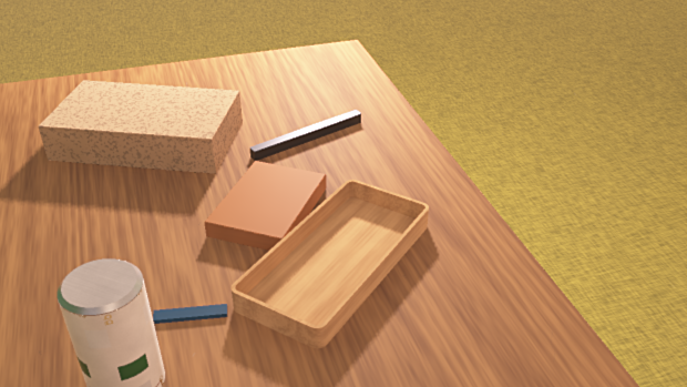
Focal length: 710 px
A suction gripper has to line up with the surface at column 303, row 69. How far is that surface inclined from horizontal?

about 0 deg

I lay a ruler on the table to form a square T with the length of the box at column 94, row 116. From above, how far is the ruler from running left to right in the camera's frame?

about 82 deg

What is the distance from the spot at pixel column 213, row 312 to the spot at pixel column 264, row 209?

about 0.16 m

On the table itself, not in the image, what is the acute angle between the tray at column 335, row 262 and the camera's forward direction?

about 32 deg

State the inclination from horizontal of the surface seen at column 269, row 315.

about 89 deg

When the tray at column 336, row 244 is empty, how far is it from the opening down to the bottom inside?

about 0.02 m

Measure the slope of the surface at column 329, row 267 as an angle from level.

about 0 deg

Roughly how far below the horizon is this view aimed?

about 34 deg

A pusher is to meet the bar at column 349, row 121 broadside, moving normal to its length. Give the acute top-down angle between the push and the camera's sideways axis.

about 54 deg

